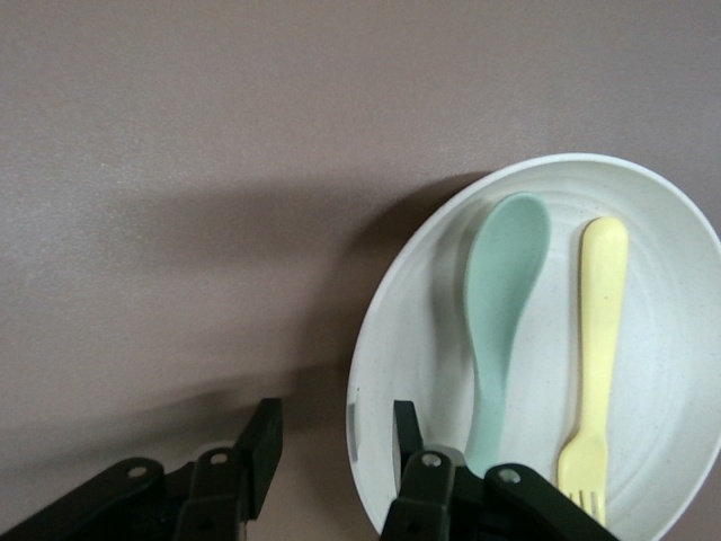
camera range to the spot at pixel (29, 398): 6.0 inches
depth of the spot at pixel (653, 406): 8.4 inches
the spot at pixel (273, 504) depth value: 7.2 inches
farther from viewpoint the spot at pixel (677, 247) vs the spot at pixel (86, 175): the spot at pixel (677, 247)
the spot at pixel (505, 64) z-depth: 7.5 inches
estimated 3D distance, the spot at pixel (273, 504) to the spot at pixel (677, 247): 8.3 inches
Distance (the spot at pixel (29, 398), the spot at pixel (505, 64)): 9.0 inches
